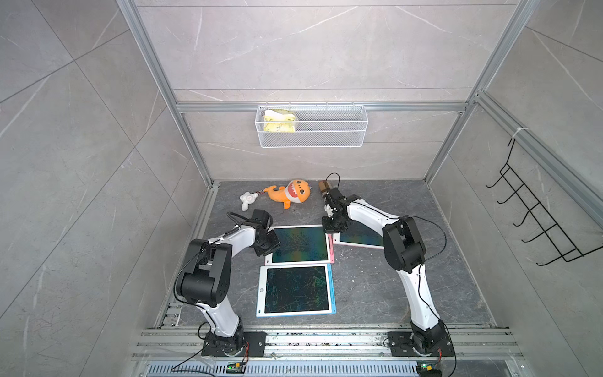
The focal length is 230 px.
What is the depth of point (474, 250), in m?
0.928
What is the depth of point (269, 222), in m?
0.852
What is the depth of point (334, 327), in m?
0.800
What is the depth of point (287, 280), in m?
0.888
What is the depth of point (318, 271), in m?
0.907
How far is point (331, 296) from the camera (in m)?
0.847
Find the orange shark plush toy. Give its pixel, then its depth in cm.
(296, 191), 107.0 cm
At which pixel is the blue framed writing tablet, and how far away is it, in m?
(286, 290), 0.860 m
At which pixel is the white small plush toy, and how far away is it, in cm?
(247, 199), 110.0 cm
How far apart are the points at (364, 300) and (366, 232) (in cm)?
28.7
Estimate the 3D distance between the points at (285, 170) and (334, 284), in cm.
63.0
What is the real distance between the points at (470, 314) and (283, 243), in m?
0.738
